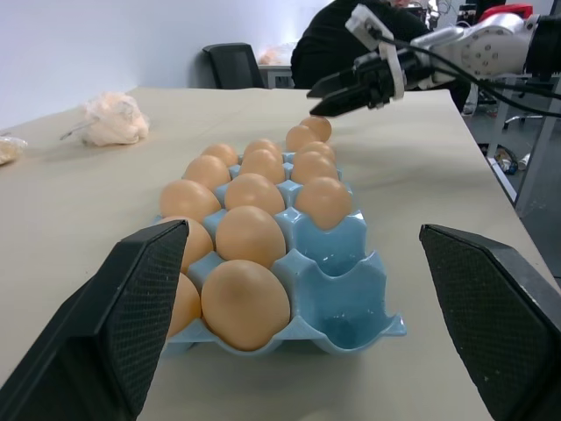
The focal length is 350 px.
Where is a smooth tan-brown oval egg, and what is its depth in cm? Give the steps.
Pixel: (244, 300)
Endpoints: (213, 270), (272, 335)
Span in the image = √((272 - 213)² + (335 - 270)²) = 88 px
Real span ≈ 3.4 cm
Distance from the camera = focal length · real span / span in the image = 350 · 3.4 / 88 = 13.5 cm
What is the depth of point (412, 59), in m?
0.351
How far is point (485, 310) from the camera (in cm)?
7.1
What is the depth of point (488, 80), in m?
0.362
